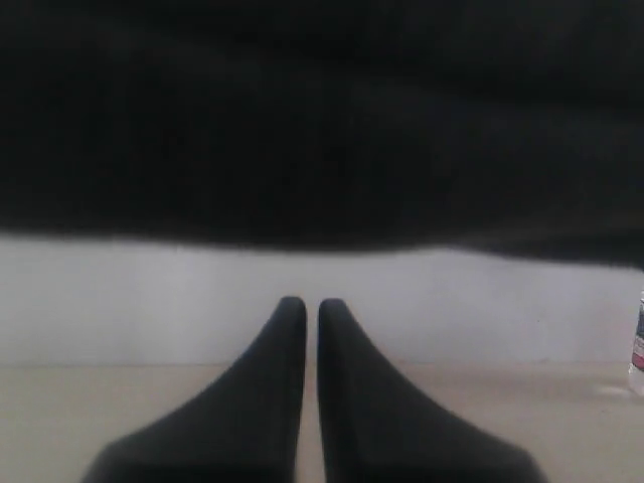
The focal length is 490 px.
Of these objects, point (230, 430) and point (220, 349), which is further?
point (220, 349)

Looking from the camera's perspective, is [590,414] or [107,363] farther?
[107,363]

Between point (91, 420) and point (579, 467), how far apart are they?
0.55 m

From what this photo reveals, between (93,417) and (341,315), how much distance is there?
24.30 inches

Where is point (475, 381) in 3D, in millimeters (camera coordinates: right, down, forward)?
(215, 225, 689)

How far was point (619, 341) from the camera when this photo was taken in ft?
2.44

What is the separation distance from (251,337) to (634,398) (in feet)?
1.70

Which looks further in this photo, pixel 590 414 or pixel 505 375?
pixel 505 375

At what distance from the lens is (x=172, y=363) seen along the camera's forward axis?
0.73 meters

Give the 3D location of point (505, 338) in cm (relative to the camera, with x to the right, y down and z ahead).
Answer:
(27.4, 17.6, 73.5)

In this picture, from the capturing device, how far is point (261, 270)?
0.70 m

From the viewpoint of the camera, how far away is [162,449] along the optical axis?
5.4cm

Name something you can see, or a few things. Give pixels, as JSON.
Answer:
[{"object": "water bottle", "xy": [637, 347]}]

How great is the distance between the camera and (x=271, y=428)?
6.1cm

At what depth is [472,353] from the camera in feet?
2.43

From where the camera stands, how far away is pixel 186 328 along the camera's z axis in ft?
2.34

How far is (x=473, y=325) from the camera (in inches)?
28.68

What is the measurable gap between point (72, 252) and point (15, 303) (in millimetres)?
113
